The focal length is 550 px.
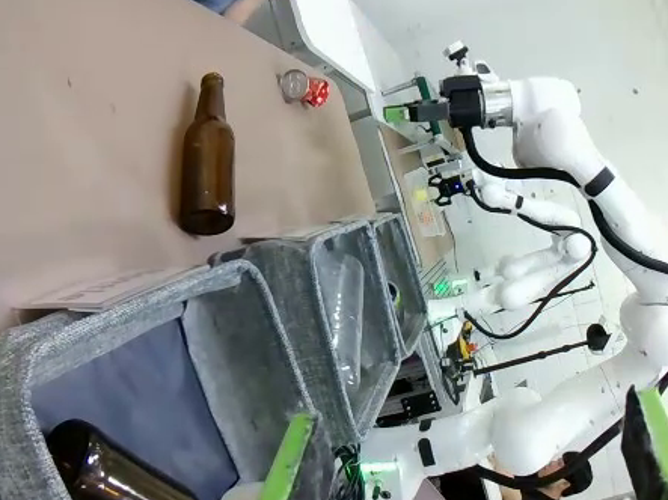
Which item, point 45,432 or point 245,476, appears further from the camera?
point 245,476

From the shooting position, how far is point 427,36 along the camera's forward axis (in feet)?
11.56

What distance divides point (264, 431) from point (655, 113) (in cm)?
353.5

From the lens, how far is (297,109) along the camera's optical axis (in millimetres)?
939

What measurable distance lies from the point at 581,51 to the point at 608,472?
3.02 meters

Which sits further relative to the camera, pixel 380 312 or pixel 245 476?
pixel 380 312

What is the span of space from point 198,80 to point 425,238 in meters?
1.61

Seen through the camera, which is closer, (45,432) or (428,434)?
(45,432)

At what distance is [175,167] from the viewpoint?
54.3cm

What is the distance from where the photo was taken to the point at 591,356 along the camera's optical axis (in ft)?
10.98

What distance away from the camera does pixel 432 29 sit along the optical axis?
350.2 cm

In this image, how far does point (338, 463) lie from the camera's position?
971 millimetres

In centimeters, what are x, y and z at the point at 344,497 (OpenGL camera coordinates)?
(1.4, -46.4, -95.2)

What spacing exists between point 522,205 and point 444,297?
22.73 inches

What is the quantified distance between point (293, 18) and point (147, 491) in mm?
1051

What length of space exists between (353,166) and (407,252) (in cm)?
22.9

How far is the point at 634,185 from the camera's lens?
3202 mm

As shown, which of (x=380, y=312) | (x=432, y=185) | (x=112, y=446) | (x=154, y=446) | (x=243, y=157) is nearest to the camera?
(x=112, y=446)

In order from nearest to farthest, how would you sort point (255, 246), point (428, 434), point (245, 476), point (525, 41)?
point (245, 476) → point (255, 246) → point (428, 434) → point (525, 41)

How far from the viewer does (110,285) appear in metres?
0.36

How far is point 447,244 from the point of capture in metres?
2.61

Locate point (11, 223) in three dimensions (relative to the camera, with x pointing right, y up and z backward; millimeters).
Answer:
(-222, 20, -331)

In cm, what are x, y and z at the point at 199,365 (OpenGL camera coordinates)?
(-12.3, -10.3, -47.8)
